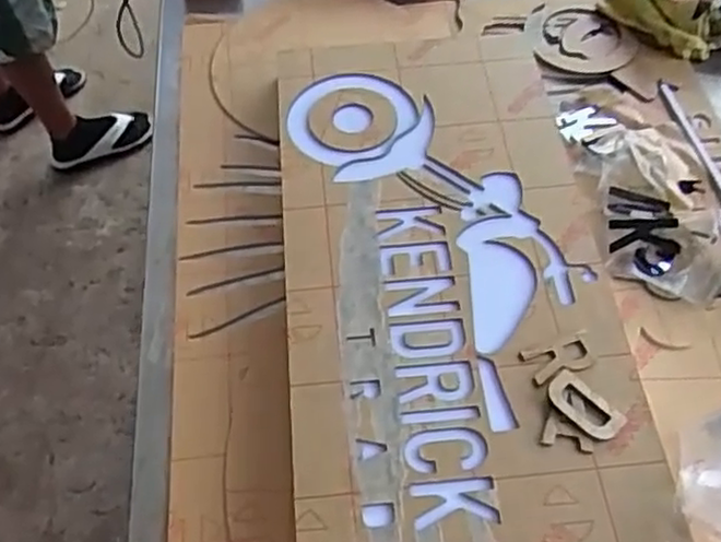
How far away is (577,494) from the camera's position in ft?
2.012

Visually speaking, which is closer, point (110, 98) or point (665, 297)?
point (665, 297)

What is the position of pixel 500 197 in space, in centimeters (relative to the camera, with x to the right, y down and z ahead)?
(14.4, -7.6, 78.9)

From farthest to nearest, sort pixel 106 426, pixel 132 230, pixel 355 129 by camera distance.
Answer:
pixel 132 230 → pixel 106 426 → pixel 355 129

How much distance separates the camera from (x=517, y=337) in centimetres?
68.9

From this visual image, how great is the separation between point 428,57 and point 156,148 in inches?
13.54

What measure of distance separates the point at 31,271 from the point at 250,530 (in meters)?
1.299

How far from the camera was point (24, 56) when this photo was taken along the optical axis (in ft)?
5.200

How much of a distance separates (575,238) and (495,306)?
0.126 meters

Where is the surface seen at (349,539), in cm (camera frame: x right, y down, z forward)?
(-0.9, 20.8, 59.5)

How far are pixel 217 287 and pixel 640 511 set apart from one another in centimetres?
44.6

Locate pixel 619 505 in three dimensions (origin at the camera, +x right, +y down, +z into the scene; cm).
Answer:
(20.5, 18.5, 60.7)

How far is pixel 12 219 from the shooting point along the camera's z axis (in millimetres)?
1829

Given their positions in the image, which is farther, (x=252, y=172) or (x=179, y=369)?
(x=252, y=172)

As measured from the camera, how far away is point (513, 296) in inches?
28.20

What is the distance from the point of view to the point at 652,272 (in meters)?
0.777

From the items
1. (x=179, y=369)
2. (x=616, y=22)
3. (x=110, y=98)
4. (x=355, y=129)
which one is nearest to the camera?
(x=179, y=369)

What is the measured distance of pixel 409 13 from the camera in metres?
1.011

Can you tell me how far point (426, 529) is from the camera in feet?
1.970

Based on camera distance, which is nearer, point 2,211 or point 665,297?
point 665,297

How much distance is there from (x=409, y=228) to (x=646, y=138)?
31.0 cm

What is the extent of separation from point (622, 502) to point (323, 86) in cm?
55.1

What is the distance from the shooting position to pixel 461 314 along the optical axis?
0.711 m
